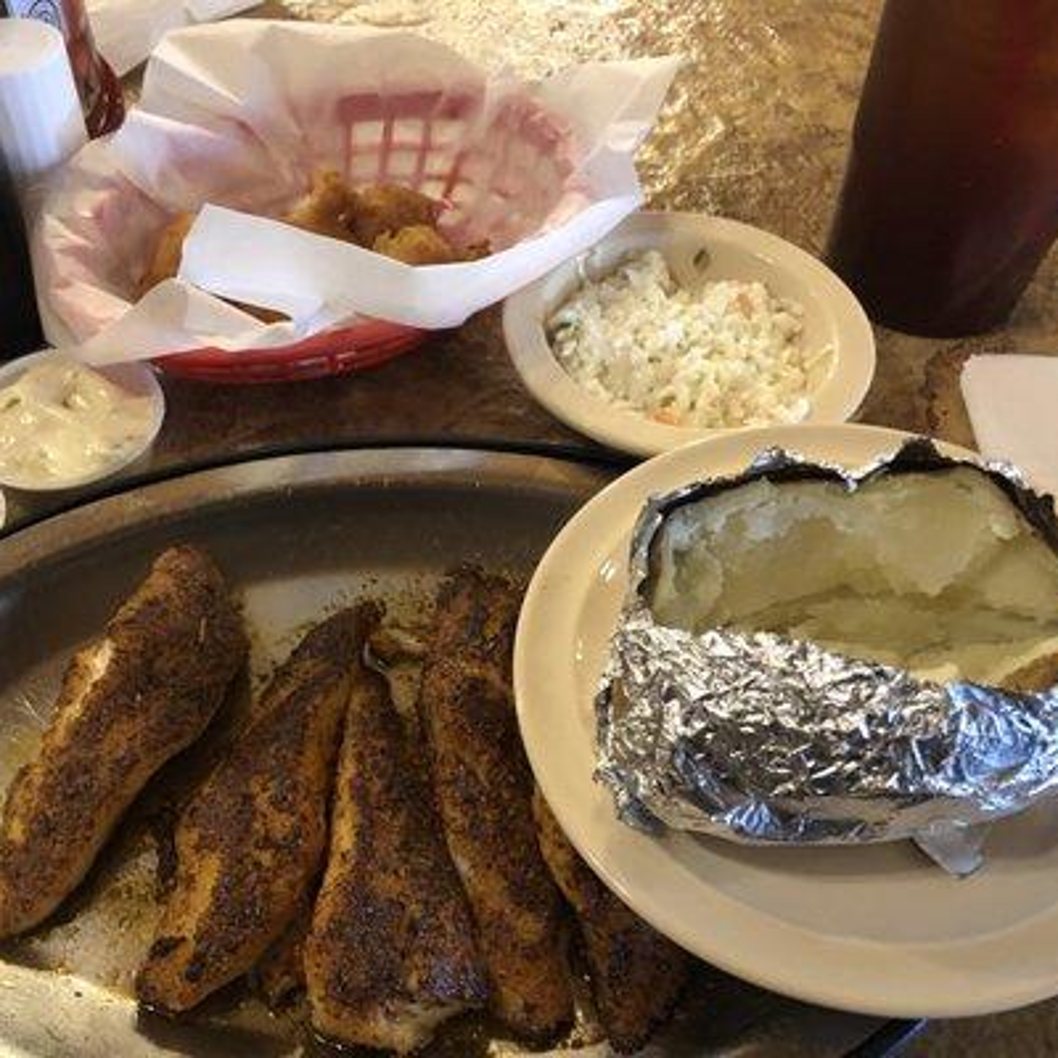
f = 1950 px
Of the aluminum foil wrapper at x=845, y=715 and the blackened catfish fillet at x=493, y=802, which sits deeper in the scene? blackened catfish fillet
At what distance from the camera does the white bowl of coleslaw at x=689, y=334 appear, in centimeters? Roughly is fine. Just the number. 63
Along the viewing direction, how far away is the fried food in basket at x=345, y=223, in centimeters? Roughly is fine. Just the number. 65
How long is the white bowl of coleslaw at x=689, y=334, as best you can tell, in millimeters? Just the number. 117
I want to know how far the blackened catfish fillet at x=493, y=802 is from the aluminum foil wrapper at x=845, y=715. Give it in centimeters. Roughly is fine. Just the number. 11
